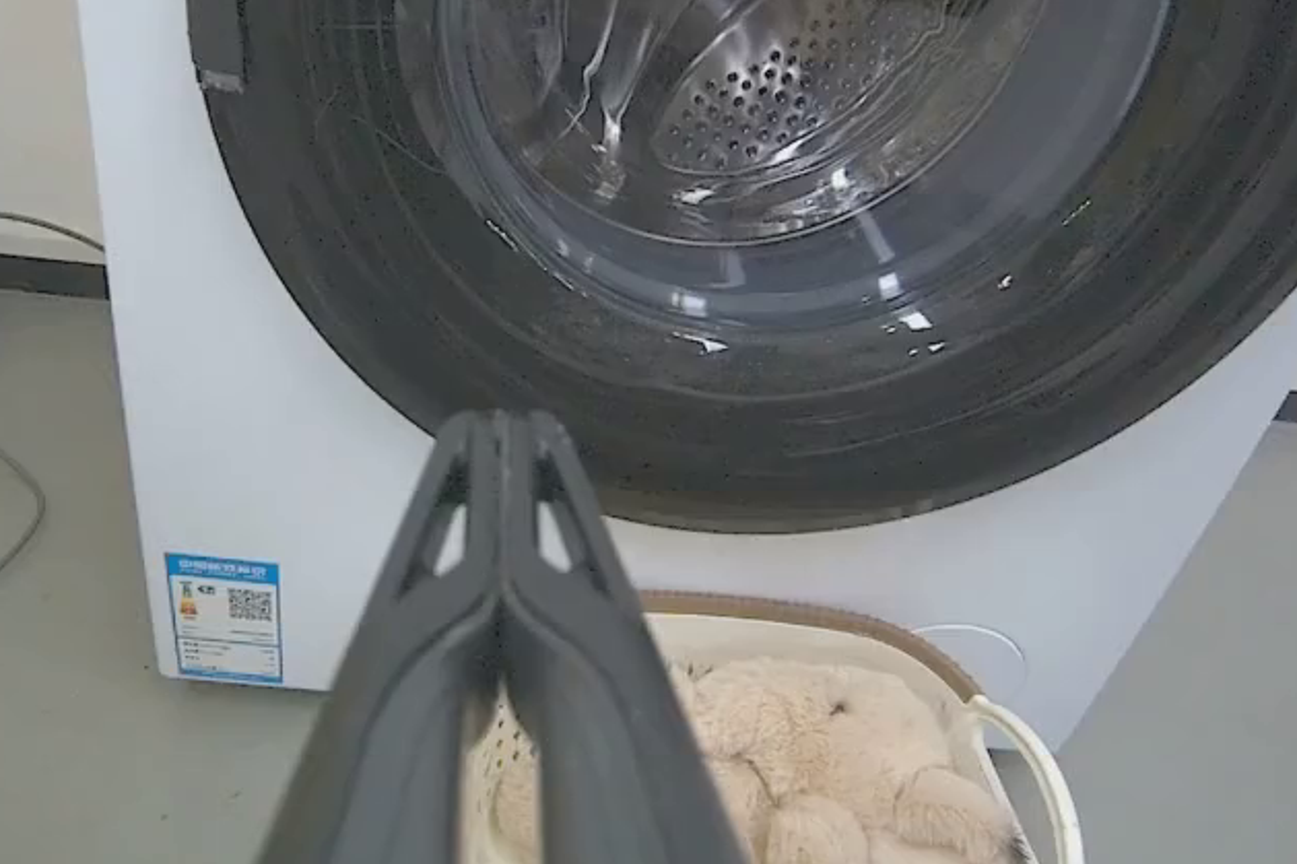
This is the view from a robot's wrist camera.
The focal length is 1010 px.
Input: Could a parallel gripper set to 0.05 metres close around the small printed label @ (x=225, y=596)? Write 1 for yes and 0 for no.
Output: 0
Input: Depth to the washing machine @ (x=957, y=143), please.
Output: The depth is 0.497 metres.
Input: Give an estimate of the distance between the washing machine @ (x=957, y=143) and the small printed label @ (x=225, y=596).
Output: 0.486 metres or so.
